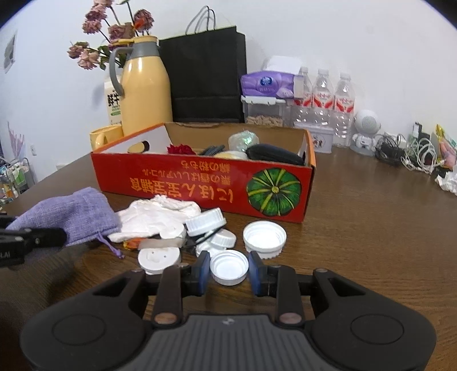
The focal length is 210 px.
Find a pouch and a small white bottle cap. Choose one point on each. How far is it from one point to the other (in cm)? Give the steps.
Pouch: pixel (71, 217), depth ~ 17.3 cm
Small white bottle cap: pixel (228, 271), depth ~ 16.4 cm
Offset in the image plane ~ 16.5 cm
Depth offset = 17.3 - 16.4 = 0.9 cm
Total distance = sqrt(offset in the image plane**2 + depth offset**2) = sqrt(16.5**2 + 0.9**2) = 16.5 cm
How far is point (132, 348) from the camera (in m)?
0.041
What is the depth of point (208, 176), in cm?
24.2
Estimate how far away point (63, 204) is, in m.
0.165
